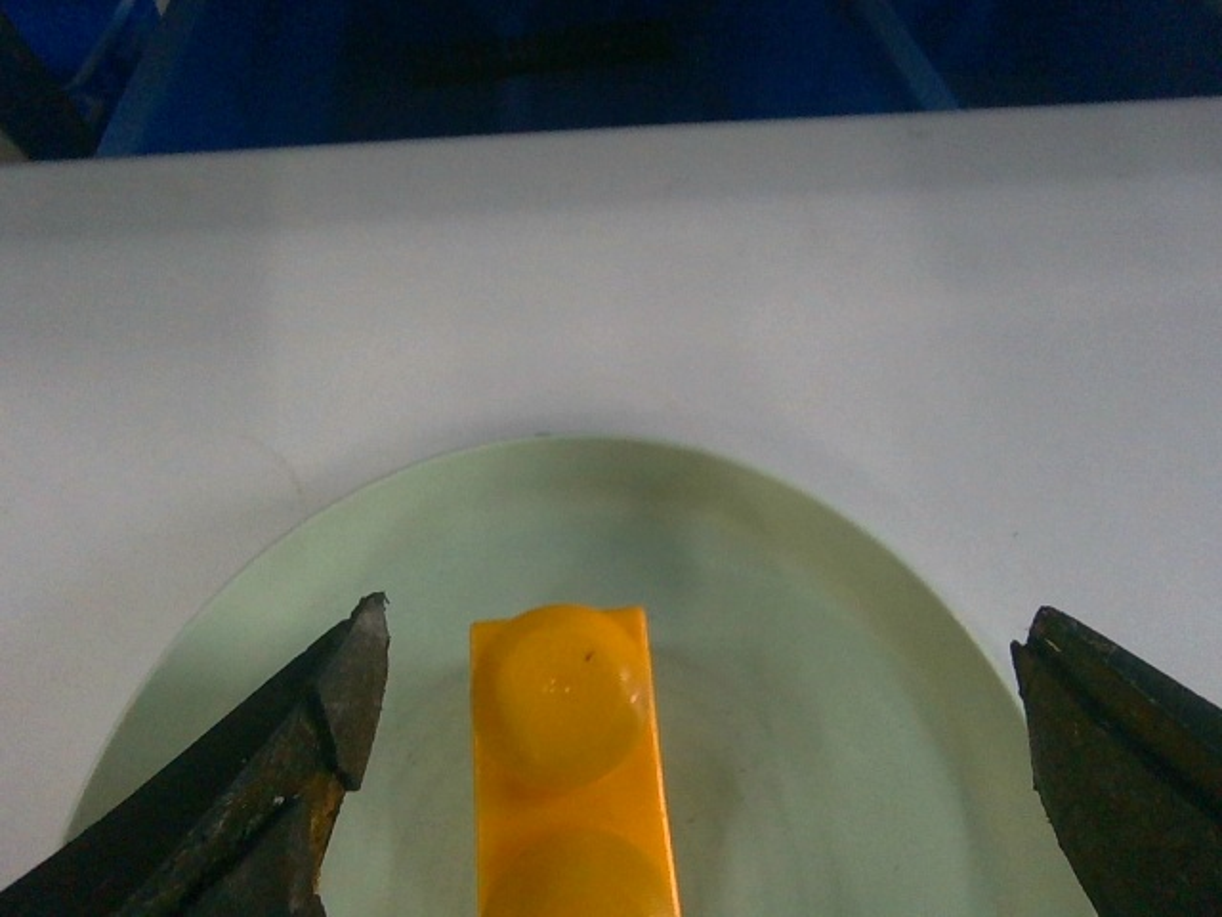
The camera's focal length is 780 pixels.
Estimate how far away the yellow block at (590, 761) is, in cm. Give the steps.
Physical span ≈ 2.5 cm
Edges: (474, 765), (661, 759)
Span in the image = √((661 − 474)² + (765 − 759)²) = 187 px
Distance = focal length × physical span / span in the image = 780 × 2.5 / 187 = 10.4 cm
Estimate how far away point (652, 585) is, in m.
0.168
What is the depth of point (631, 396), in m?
0.194
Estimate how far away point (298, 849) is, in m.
0.078
